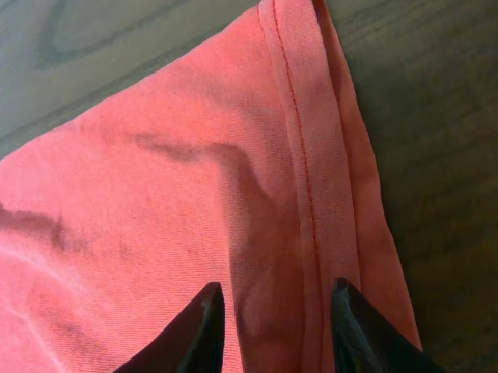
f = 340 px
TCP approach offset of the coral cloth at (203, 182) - 0.037 m
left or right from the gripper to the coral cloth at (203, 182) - left
